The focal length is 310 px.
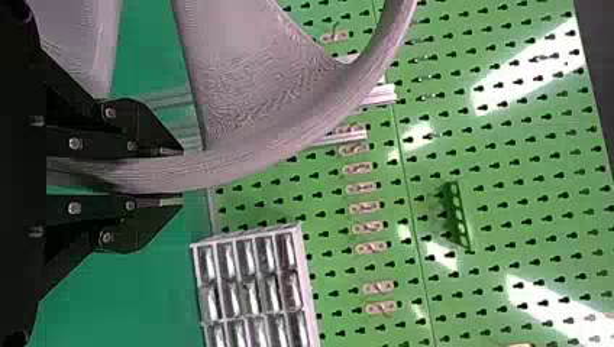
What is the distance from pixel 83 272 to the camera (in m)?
0.36

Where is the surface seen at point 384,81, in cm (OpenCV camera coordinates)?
(19.1, -23.9, 78.7)

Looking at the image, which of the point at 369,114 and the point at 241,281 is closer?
the point at 241,281

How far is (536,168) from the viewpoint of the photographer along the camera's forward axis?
2.505 ft

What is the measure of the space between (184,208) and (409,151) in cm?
54.4

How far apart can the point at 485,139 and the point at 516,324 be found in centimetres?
45.6

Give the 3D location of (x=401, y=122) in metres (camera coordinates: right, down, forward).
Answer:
(0.238, -0.139, 0.797)

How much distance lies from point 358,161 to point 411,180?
144mm

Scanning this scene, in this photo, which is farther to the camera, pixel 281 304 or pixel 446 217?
pixel 446 217

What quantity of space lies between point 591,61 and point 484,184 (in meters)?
0.49

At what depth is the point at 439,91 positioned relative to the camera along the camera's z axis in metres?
0.79

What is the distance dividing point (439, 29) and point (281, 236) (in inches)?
25.72

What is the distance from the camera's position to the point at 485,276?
756mm

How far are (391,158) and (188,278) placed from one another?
53.6cm

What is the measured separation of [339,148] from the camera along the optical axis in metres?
0.79

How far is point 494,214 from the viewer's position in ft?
2.50

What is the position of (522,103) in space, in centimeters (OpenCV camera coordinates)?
(53.6, -18.4, 77.7)

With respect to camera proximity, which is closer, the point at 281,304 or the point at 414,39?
the point at 281,304

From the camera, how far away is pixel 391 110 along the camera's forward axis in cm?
79.1

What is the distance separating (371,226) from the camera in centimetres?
77.5

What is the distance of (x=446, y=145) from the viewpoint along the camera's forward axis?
2.554 feet
